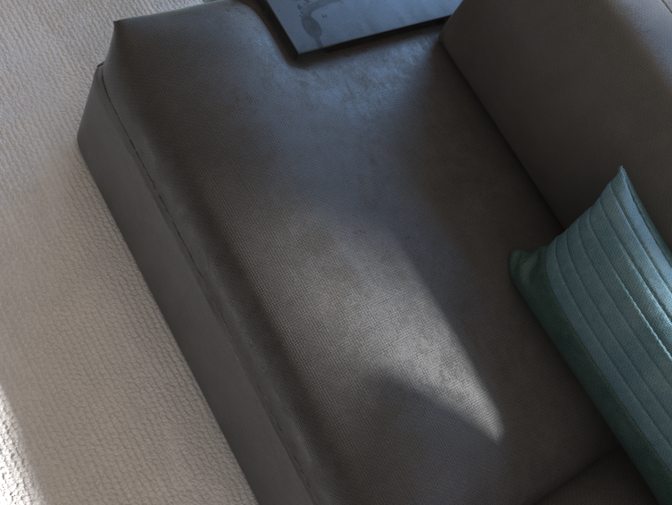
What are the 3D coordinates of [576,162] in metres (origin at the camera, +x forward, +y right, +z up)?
(1.28, 0.39, 0.14)

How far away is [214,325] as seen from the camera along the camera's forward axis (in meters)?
1.26

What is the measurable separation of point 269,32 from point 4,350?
0.70 meters

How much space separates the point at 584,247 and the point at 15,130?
1.06 meters

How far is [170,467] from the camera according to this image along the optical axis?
1.34m

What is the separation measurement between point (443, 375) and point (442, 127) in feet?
1.52

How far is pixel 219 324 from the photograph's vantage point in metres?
1.25

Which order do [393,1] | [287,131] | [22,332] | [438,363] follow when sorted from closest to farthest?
1. [438,363]
2. [287,131]
3. [22,332]
4. [393,1]

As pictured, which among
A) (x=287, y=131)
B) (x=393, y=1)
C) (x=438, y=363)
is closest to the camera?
(x=438, y=363)

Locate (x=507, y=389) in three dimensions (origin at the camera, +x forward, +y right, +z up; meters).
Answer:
(1.19, 0.26, -0.21)

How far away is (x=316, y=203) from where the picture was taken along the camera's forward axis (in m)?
1.21

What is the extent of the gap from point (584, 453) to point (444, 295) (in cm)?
33

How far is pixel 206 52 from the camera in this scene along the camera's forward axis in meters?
1.27

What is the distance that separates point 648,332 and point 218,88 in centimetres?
74

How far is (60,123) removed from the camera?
155cm

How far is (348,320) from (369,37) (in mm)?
544

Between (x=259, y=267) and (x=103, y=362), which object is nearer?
(x=259, y=267)

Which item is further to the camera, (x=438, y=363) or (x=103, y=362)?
(x=103, y=362)

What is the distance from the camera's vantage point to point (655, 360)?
1106mm

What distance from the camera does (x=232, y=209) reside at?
3.92 ft

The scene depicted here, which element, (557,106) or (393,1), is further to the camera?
(393,1)

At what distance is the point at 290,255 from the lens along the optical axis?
118 cm

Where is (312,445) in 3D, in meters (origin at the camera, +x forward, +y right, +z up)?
(1.12, -0.03, -0.27)
